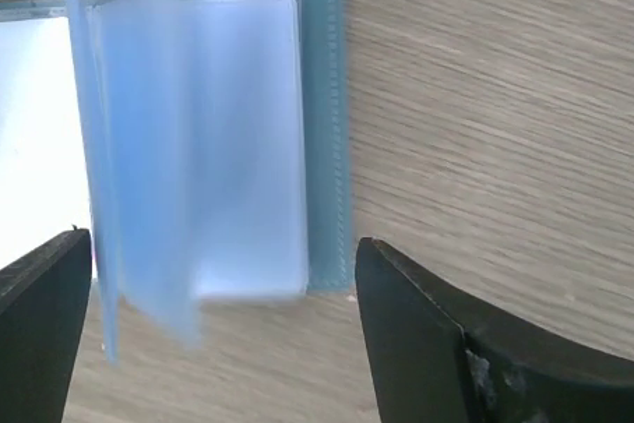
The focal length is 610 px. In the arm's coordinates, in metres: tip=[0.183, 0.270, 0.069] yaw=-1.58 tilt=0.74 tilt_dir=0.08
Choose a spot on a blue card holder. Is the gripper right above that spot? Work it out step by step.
Blue card holder: at (137, 110)
Going straight down, the gripper lands at: (233, 212)
Offset right in the image ≈ -0.030 m
Offset up in the image ≈ 0.033 m
Image right, in the arm's axes = (cos(yaw), sin(yaw)) = (cos(-1.58), sin(-1.58)) = (-0.009, -1.000)
Image up, in the arm's axes = (-sin(yaw), cos(yaw)) = (1.000, -0.009)
Move = offset right × image right + offset up × image up = -0.030 × (-0.009, -1.000) + 0.033 × (1.000, -0.009) = (0.033, 0.030) m
Goal = tip + move = (0.183, 0.270) + (0.033, 0.030) = (0.216, 0.300) m
Length of the move = √(0.033² + 0.030²) = 0.045 m
Lined up (within 0.02 m)? 0.045 ≥ 0.02, so no
